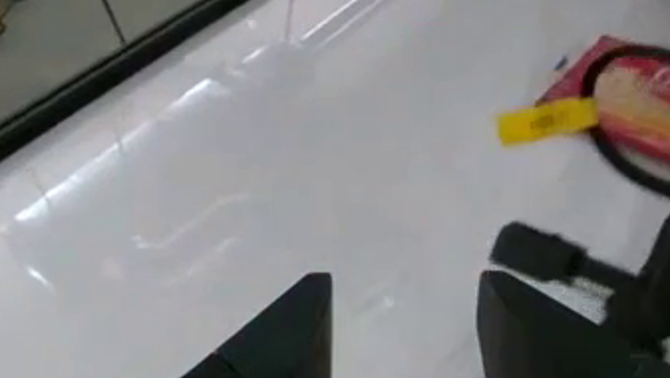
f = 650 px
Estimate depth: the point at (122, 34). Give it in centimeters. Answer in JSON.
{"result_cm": 242.4}
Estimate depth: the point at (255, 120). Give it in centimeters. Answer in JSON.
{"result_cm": 50.5}
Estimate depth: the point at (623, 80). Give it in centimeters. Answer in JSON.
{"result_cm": 47.0}
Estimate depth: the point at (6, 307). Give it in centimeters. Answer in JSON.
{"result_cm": 39.6}
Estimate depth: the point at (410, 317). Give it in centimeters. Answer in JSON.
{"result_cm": 36.1}
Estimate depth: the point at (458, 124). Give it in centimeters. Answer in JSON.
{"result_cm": 47.6}
